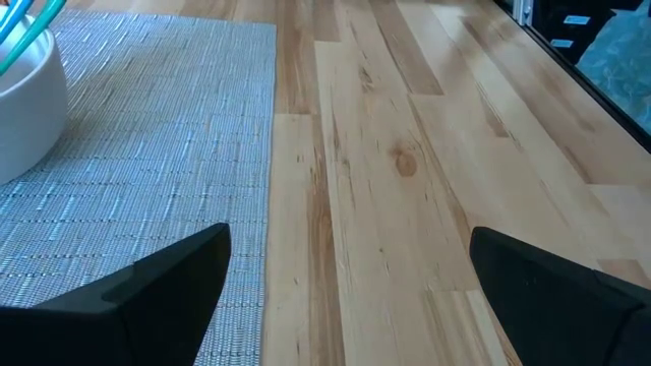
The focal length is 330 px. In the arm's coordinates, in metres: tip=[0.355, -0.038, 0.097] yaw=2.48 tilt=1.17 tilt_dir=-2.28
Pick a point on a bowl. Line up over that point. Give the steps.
Bowl: pixel (33, 82)
Going straight down, the gripper lands at: (330, 349)
Offset right in the picture ≈ -0.171 m
Offset up in the picture ≈ 0.103 m
Picture right, in the arm's axes = (cos(yaw), sin(yaw)) = (cos(2.48), sin(2.48)) = (-0.789, 0.614)
Picture up, in the arm's axes = (-sin(yaw), cos(yaw)) = (-0.614, -0.789)
Move = offset right · picture right + offset up · picture up = -0.171 · (-0.789, 0.614) + 0.103 · (-0.614, -0.789) = (0.072, -0.186) m
Target = tip + move = (0.355, -0.038) + (0.072, -0.186) = (0.427, -0.224) m
Length of the move = √(0.072² + (-0.186)²) = 0.199 m
Lined up before the move (within 0.02 m)? 0.199 ≥ 0.02, so no
